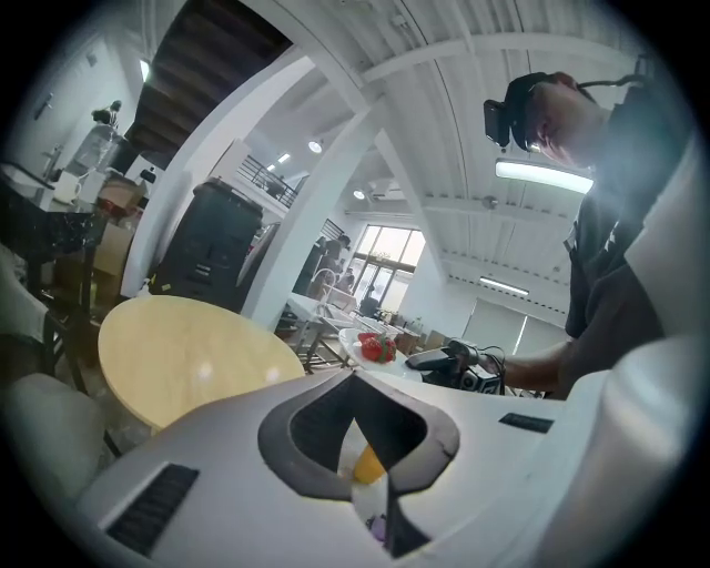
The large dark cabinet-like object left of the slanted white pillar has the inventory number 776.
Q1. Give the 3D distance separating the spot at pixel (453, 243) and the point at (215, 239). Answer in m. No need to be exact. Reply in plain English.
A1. Measured point to point, the spot at pixel (453, 243) and the point at (215, 239) are 3.8 metres apart.

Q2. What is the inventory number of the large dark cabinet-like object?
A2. 776

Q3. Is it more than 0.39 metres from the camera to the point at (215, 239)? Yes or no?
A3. Yes

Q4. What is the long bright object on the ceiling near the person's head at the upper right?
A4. It is a long ceiling light that is switched on.

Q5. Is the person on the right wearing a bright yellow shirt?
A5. No, the person's shirt is dark.

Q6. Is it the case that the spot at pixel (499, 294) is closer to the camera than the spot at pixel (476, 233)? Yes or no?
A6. No

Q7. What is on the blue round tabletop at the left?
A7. The round tabletop is light wood-coloured, and it's empty.

